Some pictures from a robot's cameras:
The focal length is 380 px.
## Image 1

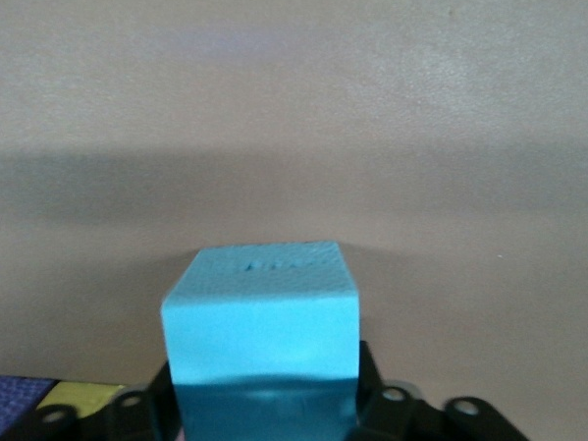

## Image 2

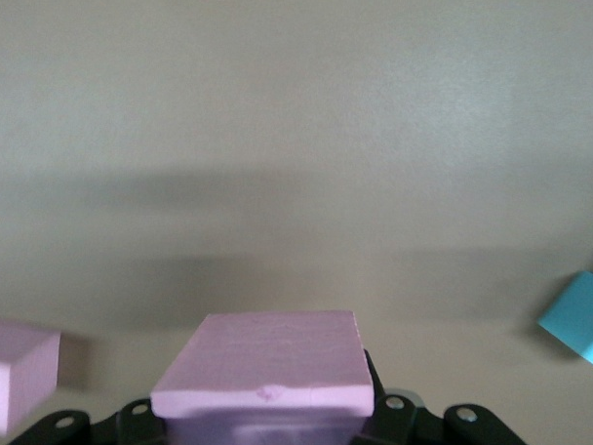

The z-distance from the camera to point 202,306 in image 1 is 11 centimetres.
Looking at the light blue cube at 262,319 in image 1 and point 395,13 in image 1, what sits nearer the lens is the light blue cube at 262,319 in image 1.
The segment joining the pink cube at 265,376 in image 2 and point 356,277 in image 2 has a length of 23 centimetres.
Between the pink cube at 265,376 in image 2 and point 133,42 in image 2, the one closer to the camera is the pink cube at 265,376 in image 2.
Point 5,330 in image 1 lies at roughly 18 centimetres from the camera.
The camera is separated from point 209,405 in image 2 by 10 centimetres.
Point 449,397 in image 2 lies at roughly 35 centimetres from the camera.
